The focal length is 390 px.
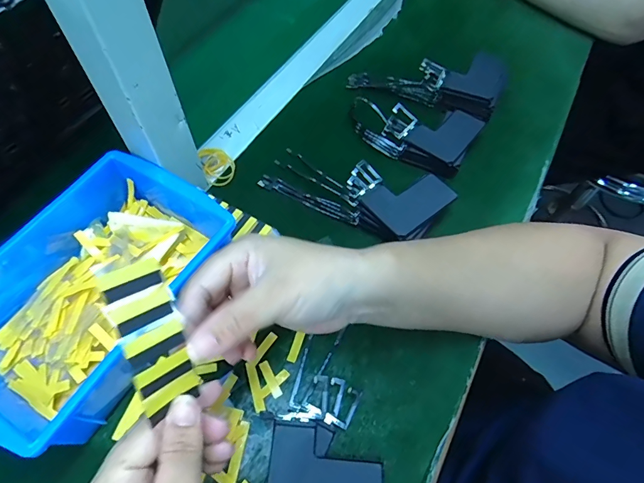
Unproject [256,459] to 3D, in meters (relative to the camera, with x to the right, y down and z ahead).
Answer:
(-0.047, 0.156, 0.278)

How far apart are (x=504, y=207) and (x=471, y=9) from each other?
354 mm

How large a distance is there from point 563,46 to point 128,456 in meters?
0.674

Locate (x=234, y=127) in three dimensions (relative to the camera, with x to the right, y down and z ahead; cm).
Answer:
(-10.1, -13.1, 44.7)

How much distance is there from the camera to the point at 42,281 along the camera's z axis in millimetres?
326

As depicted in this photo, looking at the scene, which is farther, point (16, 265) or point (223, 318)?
point (16, 265)

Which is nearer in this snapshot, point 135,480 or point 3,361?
point 135,480

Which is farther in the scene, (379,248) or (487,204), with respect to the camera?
(487,204)

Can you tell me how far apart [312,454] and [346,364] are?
0.070 metres

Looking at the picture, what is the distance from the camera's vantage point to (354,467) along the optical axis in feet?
0.863

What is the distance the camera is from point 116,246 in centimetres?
33.5

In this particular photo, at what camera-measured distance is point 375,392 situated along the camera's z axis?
0.987 feet

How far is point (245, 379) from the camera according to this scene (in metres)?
0.306

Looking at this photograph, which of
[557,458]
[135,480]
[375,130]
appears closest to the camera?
[135,480]

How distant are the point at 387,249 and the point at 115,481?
0.188 metres

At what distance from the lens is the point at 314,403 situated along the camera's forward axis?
0.295 meters

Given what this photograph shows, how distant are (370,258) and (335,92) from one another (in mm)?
327

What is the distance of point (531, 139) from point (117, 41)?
424 millimetres

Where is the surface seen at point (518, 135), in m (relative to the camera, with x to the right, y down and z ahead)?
(0.228, -0.123, 0.451)

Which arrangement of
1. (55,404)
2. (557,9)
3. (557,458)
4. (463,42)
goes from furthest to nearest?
1. (557,9)
2. (463,42)
3. (55,404)
4. (557,458)

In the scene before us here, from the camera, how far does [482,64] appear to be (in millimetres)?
461

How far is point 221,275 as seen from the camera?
22.8 cm

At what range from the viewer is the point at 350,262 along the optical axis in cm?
23.2
